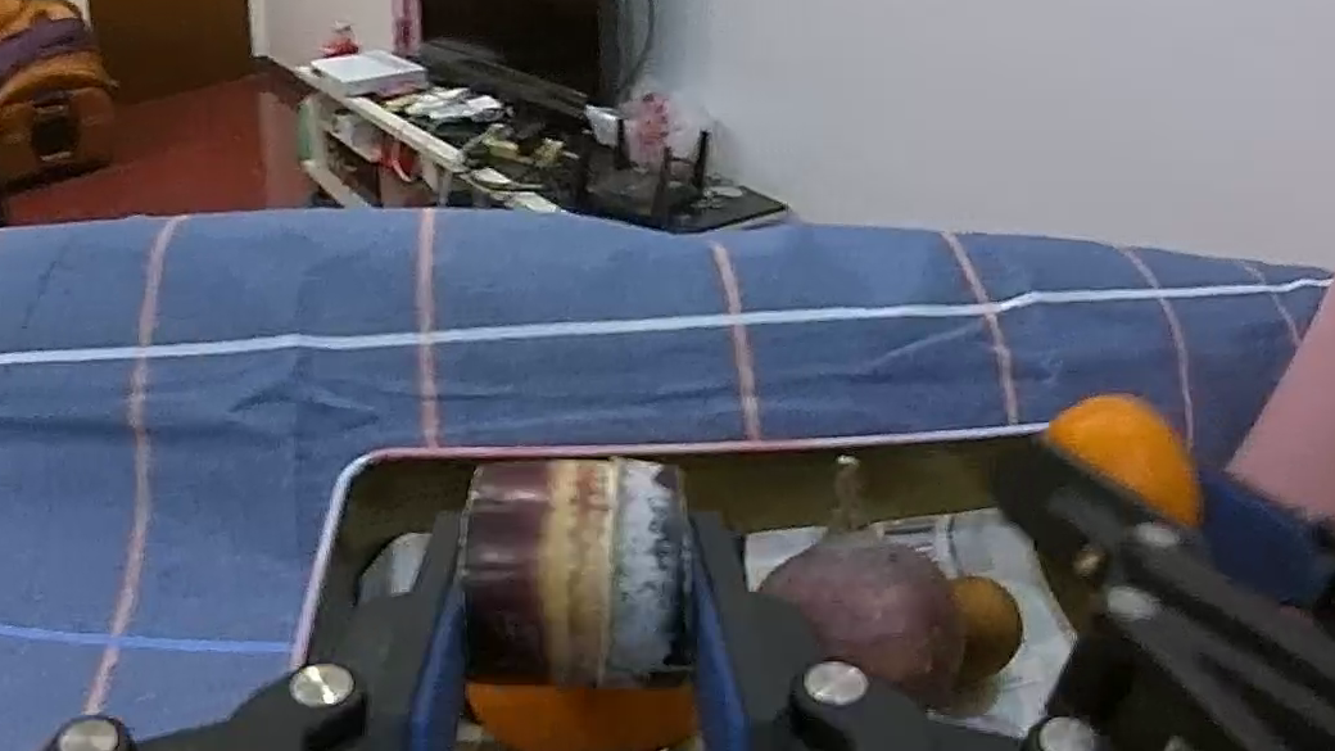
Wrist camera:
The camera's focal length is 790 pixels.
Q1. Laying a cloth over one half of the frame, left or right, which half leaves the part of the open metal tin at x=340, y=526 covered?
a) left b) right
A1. a

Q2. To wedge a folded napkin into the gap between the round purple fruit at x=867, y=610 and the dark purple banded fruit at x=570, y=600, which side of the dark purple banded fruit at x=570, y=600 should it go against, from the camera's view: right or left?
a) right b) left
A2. a

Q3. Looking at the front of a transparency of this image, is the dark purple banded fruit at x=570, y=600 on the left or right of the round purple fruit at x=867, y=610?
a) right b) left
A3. b

